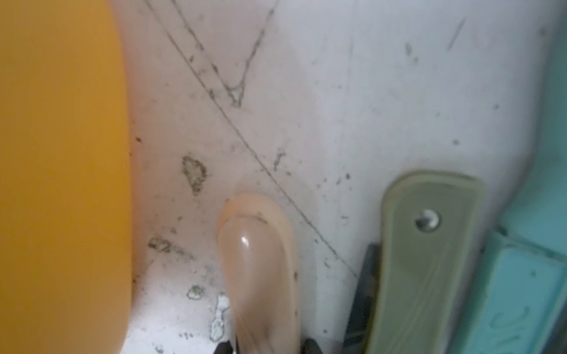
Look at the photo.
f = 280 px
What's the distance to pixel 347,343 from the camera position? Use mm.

~88 mm.

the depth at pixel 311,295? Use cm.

~8.8 cm.

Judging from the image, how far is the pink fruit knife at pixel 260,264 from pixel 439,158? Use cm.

~5.3 cm.

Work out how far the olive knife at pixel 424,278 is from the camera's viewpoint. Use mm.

~75 mm.

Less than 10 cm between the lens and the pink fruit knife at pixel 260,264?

Yes.

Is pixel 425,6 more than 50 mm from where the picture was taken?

Yes.

